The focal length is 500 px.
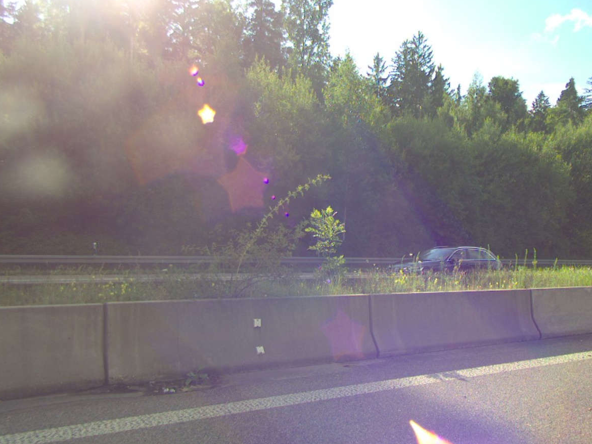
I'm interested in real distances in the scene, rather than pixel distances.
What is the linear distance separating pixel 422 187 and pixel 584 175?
57.6 feet

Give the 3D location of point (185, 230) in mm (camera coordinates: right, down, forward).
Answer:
(-6498, 486, 29459)

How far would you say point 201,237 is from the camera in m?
29.3

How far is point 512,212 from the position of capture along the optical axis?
4006 cm

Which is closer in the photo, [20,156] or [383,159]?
[20,156]

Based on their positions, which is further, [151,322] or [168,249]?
[168,249]

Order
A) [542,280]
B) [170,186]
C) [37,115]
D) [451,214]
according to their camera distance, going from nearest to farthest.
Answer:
1. [542,280]
2. [37,115]
3. [170,186]
4. [451,214]

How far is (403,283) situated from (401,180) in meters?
26.9

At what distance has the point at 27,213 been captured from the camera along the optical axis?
76.4 feet

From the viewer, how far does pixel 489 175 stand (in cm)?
4058

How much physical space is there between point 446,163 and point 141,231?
22.0 m

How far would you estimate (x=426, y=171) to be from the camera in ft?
114

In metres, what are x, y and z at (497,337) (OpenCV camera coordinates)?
(3.28, 1.80, 7.93)

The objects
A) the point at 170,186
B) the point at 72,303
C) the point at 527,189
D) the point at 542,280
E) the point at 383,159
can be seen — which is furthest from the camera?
the point at 527,189

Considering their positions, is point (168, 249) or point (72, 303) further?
point (168, 249)

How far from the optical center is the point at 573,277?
9756mm

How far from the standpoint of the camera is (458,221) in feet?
119

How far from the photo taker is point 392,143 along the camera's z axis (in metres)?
33.8

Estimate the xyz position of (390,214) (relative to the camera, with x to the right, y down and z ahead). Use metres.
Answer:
(6.40, -0.49, 33.63)

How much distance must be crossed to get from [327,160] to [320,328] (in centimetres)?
2462

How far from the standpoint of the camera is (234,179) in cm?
2847

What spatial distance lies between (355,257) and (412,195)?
27.5 feet

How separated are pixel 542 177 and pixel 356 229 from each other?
1903cm
